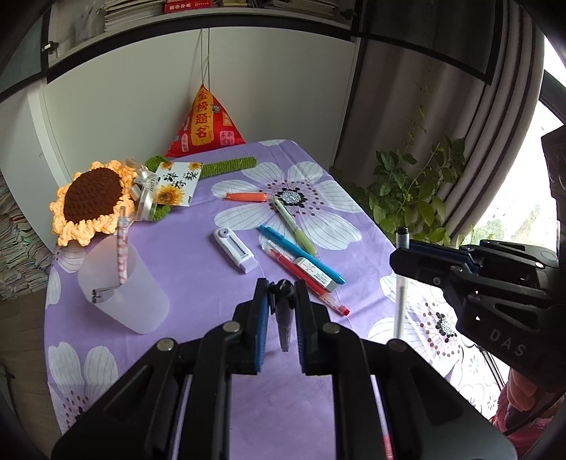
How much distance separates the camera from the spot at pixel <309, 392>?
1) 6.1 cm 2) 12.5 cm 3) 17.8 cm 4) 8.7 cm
3)
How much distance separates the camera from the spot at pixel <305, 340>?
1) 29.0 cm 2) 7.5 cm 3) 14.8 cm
2)
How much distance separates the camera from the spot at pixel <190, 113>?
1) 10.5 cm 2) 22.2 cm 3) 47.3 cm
3)
